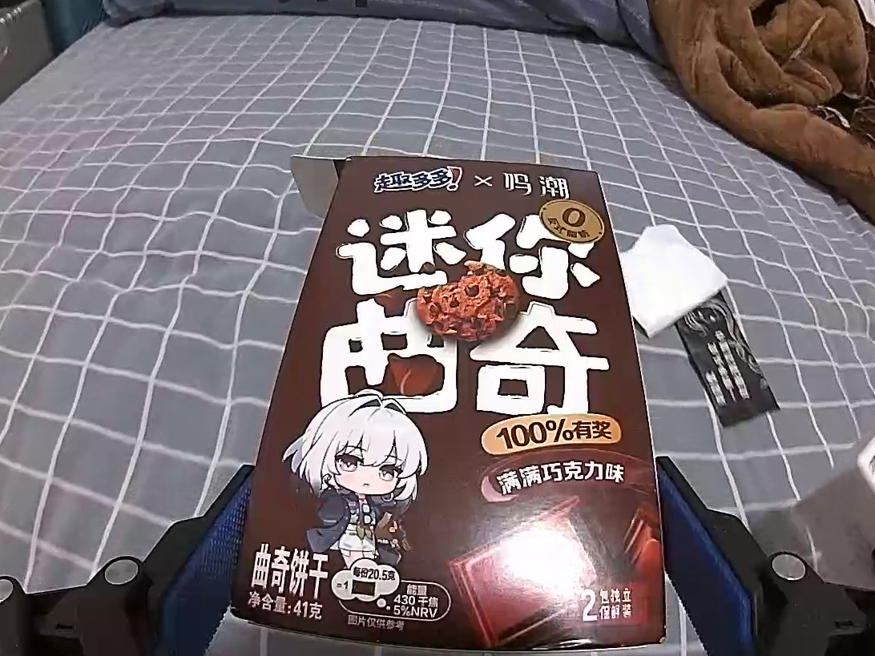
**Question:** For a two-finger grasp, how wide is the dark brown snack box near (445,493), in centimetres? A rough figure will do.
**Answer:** It measures about 9 centimetres.

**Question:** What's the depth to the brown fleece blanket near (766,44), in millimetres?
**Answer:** Maybe 530 millimetres.

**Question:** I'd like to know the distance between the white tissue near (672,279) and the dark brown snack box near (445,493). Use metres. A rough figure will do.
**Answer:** Roughly 0.29 metres.

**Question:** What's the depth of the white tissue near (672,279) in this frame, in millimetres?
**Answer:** 325 millimetres, roughly.

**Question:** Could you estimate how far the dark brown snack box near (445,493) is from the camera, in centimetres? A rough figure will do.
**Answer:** Maybe 10 centimetres.

